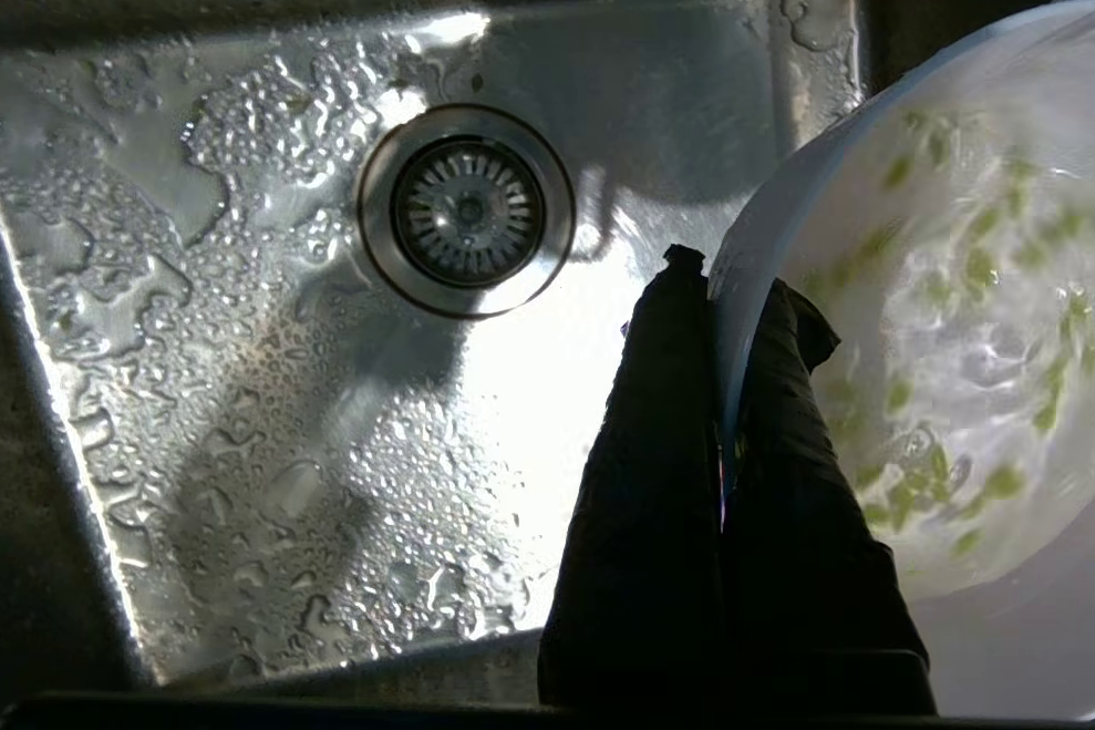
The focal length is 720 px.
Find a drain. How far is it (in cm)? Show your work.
Location: (466, 194)
Endpoints: (415, 119), (518, 305)
Size in the image = √((518 - 415)² + (305 - 119)²) = 213 px
Real size ≈ 11.0 cm
Depth = focal length × real size / size in the image = 720 × 11.0 / 213 = 37.2 cm
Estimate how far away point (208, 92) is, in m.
0.347
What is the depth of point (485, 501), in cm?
42.9
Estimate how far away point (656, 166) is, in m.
0.391
